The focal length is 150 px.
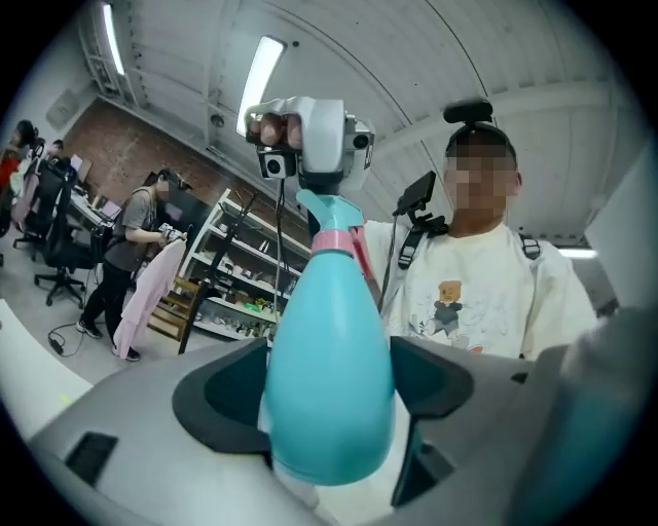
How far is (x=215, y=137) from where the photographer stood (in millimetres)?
1936

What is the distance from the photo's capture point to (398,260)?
38.2 centimetres

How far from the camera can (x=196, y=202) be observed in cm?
183.4

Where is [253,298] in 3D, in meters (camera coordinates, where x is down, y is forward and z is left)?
(0.647, 2.604, 1.333)

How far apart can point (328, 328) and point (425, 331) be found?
0.258 meters

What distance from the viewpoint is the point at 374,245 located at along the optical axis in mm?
422

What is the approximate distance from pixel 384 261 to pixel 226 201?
2.402 meters

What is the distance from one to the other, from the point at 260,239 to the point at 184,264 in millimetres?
1254

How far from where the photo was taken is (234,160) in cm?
244.5

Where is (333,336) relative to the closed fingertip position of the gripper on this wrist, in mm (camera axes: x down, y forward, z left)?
(-22, -48, 5)

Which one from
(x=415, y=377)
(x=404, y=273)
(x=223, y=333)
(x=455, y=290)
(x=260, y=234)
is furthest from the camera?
(x=260, y=234)

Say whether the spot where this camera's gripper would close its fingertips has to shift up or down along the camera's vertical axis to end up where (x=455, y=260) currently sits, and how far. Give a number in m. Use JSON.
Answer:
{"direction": "up", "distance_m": 0.058}

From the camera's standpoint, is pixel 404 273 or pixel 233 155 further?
pixel 233 155

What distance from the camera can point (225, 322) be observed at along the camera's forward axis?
218.7 centimetres

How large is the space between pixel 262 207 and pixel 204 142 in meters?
1.718

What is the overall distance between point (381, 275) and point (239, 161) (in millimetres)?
3426

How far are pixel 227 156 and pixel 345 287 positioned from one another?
360.0 cm

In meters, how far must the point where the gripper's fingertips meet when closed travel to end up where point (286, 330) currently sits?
0.053

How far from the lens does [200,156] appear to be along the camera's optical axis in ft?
6.651

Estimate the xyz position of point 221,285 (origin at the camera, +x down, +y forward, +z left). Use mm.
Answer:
(367, 2232, 1724)

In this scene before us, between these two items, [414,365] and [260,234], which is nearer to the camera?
[414,365]

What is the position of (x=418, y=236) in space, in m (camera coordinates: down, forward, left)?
(-0.068, 0.370, -0.239)

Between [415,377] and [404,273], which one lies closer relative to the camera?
[415,377]

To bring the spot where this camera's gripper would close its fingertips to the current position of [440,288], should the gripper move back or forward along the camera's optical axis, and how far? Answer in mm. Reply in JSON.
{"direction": "forward", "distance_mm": 150}

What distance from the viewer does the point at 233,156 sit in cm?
235.5

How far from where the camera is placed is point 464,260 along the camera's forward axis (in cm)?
24.7

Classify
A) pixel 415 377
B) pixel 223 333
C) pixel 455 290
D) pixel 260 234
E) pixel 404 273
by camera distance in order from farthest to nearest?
pixel 260 234 > pixel 223 333 > pixel 404 273 > pixel 455 290 > pixel 415 377
